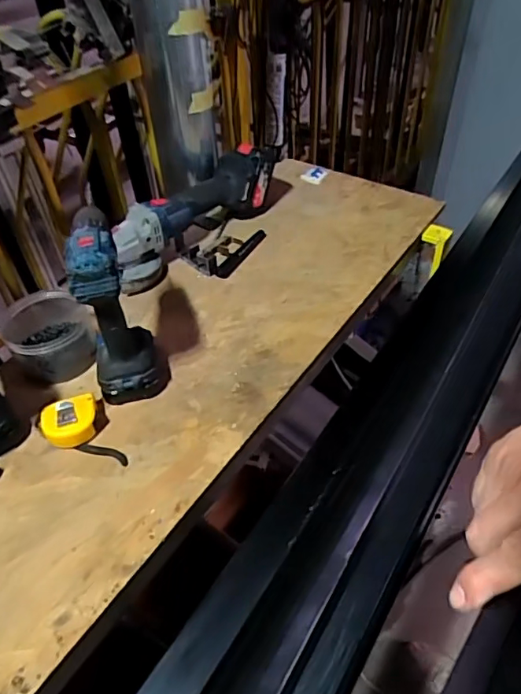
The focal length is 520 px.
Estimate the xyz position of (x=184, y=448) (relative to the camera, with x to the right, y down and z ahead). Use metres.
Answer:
(-0.093, 0.124, 0.636)

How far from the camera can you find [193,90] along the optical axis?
2.915 feet

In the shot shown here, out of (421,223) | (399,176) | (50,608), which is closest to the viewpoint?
(50,608)

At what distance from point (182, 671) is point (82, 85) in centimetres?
92.5

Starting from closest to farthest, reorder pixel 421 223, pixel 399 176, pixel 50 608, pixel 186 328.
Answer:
pixel 50 608, pixel 186 328, pixel 421 223, pixel 399 176

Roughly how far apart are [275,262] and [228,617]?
0.577 metres

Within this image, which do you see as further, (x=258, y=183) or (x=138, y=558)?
(x=258, y=183)

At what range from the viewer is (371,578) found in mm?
465

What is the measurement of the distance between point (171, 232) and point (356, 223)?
1.109 feet

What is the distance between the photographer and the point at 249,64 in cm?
126.4

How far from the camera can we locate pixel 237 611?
44.4cm

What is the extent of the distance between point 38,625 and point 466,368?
53.2 cm

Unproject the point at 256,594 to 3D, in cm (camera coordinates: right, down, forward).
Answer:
(-0.3, 21.4, 45.1)

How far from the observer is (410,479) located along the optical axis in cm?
52.2

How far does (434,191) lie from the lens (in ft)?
6.041

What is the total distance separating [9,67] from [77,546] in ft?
2.271

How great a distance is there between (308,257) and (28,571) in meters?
0.607

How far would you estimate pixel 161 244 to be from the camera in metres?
0.865

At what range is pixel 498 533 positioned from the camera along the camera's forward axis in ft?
0.973

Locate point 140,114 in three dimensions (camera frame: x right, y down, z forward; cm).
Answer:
(-24.7, -47.9, 107.2)

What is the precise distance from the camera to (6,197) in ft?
5.894

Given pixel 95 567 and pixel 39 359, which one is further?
pixel 39 359

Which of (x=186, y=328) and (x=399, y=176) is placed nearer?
(x=186, y=328)
